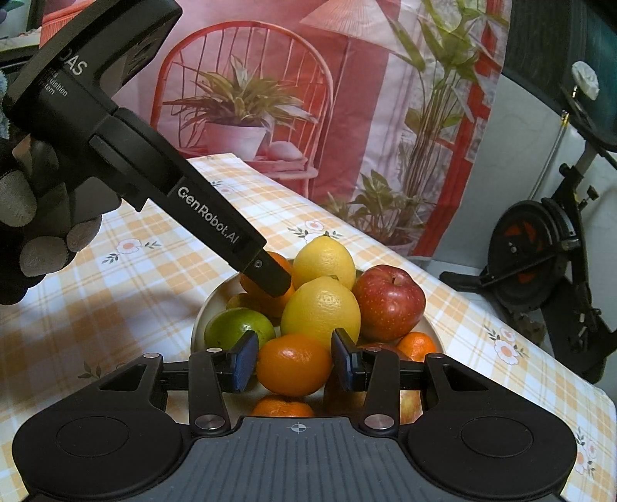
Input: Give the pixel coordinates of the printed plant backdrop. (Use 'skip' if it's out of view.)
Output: [251, 96]
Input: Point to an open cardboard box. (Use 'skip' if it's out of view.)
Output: skip
